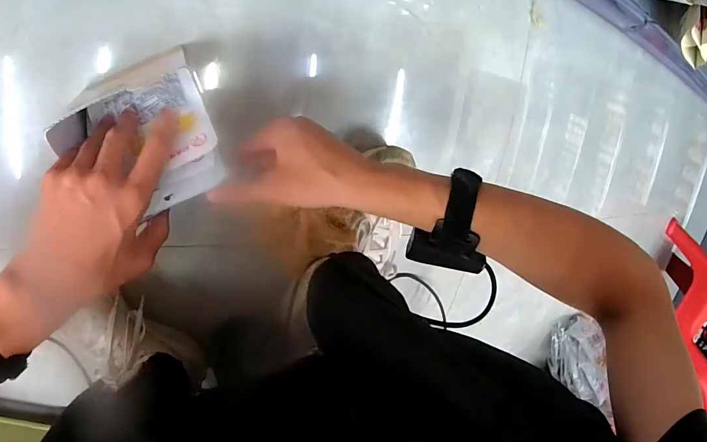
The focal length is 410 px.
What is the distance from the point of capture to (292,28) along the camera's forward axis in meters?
0.37

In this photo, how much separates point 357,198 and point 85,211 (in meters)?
0.19

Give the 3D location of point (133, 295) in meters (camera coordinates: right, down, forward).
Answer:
(-0.271, 0.098, 0.448)

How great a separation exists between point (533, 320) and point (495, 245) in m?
0.76

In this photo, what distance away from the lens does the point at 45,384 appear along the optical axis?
459mm

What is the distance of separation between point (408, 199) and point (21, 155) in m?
0.38

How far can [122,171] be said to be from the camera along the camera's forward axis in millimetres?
225

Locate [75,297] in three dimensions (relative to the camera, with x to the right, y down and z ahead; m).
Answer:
(-0.178, 0.053, 0.215)

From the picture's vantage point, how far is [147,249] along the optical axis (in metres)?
0.26

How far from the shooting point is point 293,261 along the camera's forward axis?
334 millimetres

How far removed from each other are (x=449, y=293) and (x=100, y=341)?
0.54 metres

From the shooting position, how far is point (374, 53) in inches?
16.63

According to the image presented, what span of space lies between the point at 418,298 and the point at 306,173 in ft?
1.37

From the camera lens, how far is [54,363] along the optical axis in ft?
1.52

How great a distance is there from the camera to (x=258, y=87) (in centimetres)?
38.4

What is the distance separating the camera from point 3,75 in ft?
0.86

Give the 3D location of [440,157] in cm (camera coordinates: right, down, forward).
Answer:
(11.7, -8.1, 52.3)
